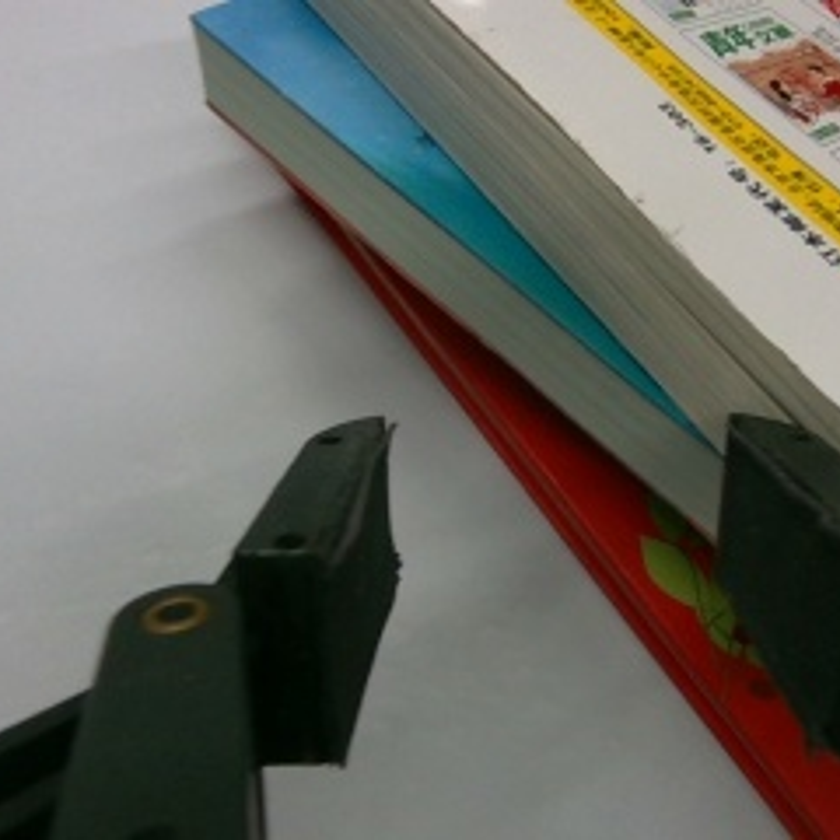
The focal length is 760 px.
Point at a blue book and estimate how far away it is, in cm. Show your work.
Position in the image: (295, 92)
Edges: (430, 295), (507, 219)
Apparent size = sqrt((507 - 430)^2 + (295 - 219)^2) = 108 px
Real size ≈ 2.0 cm
Depth = focal length * real size / apparent size = 760 * 2.0 / 108 = 14.1 cm
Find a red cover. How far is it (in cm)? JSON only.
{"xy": [831, 796], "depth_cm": 12.0}
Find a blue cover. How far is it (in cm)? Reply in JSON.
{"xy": [400, 148], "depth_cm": 14.1}
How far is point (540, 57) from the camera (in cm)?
11.3
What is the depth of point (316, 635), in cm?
6.8
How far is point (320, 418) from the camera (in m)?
0.160
